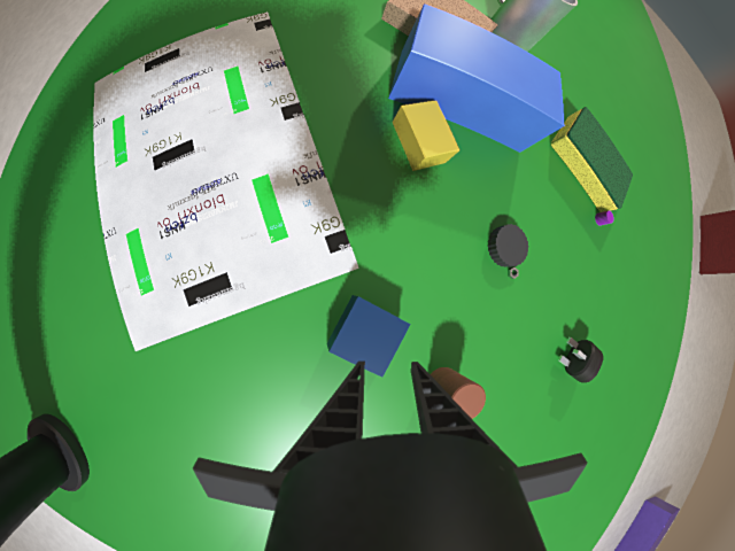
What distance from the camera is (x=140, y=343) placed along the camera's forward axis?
0.699 ft

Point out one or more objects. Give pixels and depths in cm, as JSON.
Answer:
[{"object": "block", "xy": [368, 335], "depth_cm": 21.8}, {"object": "nut", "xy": [510, 272], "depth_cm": 27.1}, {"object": "charger", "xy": [583, 362], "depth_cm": 26.0}, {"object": "box", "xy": [479, 80], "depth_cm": 20.1}, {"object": "cylinder", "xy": [461, 390], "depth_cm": 20.9}, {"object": "cap", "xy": [508, 246], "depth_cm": 26.1}]

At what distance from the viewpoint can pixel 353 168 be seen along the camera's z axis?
25.1 cm

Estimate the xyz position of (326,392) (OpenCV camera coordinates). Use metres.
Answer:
(-0.033, 0.096, 0.242)

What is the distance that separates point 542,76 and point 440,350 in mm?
271

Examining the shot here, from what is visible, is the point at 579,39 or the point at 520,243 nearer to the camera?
the point at 520,243

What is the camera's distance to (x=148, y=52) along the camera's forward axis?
0.704 feet

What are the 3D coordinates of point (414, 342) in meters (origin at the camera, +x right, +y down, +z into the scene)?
(0.039, 0.057, 0.257)

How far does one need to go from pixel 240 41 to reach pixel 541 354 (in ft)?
1.463

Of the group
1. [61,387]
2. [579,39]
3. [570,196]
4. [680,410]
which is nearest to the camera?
[61,387]

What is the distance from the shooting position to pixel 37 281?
189 mm

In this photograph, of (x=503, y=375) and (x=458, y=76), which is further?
(x=503, y=375)

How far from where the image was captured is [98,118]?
20.5 cm

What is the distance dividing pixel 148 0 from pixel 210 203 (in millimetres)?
325

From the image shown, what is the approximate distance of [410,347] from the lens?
0.840 ft

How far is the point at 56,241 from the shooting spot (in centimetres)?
19.6

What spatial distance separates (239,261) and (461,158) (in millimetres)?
217

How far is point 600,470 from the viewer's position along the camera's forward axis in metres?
0.306
